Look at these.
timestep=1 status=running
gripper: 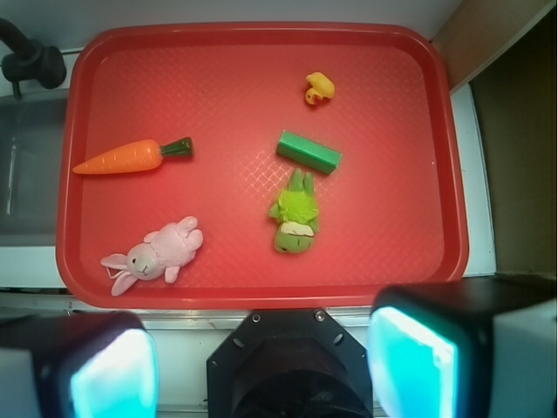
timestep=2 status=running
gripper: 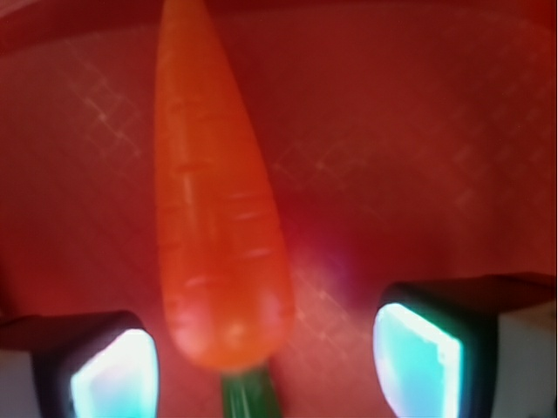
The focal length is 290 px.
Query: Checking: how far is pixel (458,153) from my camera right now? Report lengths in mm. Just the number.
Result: 76
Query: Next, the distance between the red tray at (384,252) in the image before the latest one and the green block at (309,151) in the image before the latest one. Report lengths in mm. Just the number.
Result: 126
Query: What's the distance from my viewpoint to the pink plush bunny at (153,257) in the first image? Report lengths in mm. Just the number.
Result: 256
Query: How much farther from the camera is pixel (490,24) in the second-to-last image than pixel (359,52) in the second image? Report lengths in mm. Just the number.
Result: 157
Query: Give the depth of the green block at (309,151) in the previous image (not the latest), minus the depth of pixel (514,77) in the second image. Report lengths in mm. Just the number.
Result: 204
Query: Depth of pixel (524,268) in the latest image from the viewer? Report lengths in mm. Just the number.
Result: 76
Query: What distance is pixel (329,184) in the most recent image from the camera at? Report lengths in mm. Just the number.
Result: 80
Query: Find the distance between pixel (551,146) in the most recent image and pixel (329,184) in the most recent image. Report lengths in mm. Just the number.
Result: 66
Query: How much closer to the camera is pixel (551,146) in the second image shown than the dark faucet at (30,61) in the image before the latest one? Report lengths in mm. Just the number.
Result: 195
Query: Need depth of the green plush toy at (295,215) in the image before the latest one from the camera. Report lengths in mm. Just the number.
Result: 260
